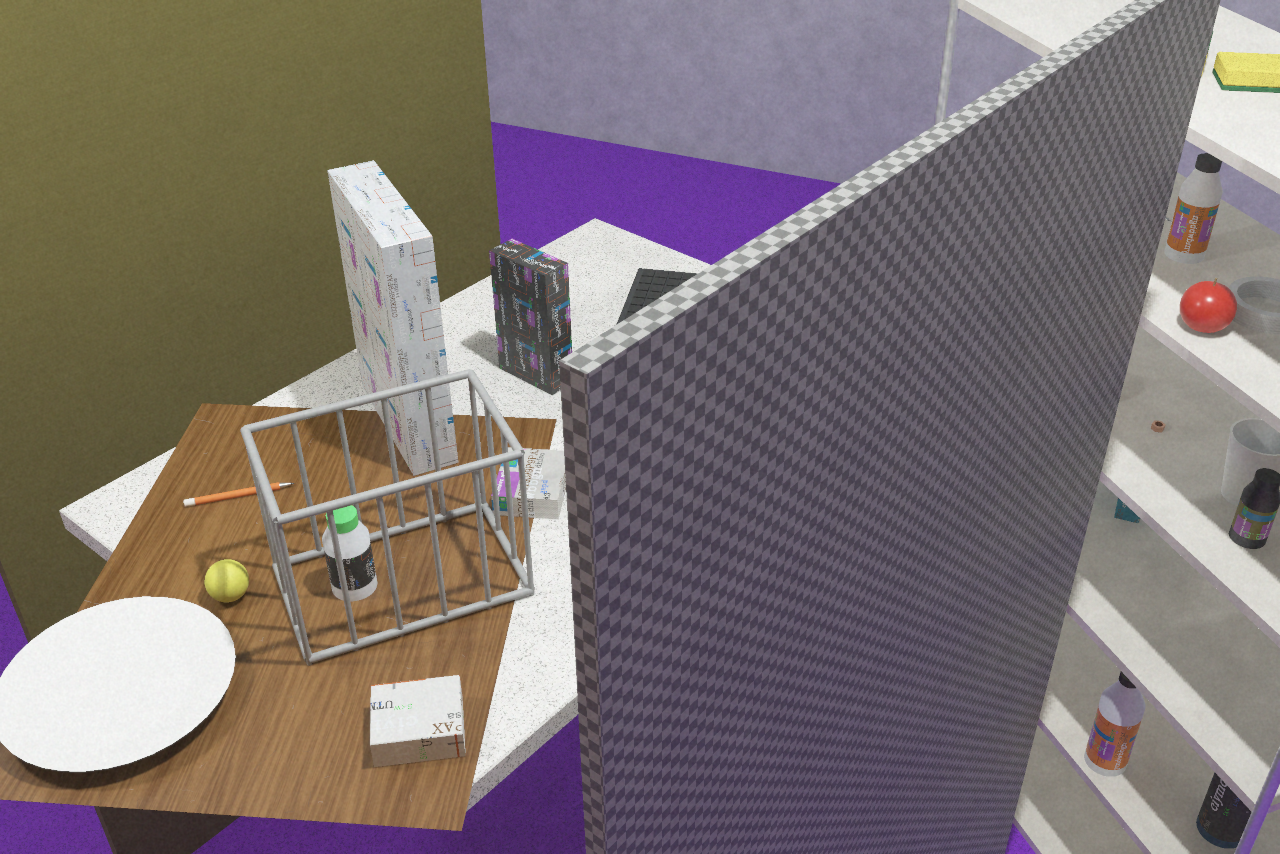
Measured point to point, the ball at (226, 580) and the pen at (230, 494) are 0.18 m apart.
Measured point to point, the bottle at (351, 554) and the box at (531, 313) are 0.41 m apart.
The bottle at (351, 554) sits 1.31 m from the camera.
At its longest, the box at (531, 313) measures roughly 0.18 m.
